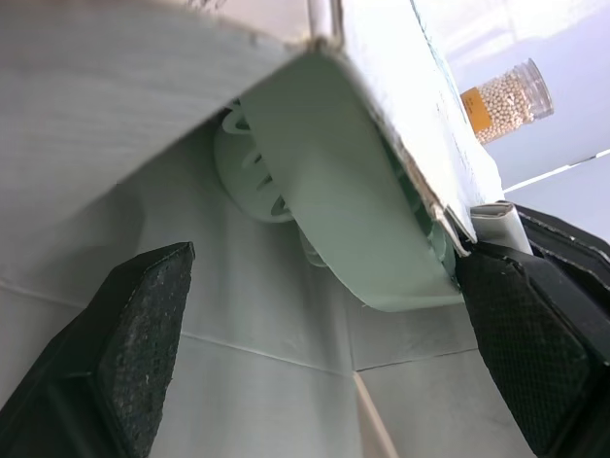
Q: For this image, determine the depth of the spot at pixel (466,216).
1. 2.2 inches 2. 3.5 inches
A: 2.
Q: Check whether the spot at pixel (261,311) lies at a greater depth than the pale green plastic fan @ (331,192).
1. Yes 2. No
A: 1.
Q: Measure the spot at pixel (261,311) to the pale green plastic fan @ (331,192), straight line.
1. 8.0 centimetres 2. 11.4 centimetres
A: 1.
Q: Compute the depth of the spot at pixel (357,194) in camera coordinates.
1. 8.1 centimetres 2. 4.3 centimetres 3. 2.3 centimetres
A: 1.
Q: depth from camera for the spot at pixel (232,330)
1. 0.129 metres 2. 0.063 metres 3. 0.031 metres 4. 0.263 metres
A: 1.
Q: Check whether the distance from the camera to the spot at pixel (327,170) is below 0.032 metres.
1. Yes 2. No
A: 2.
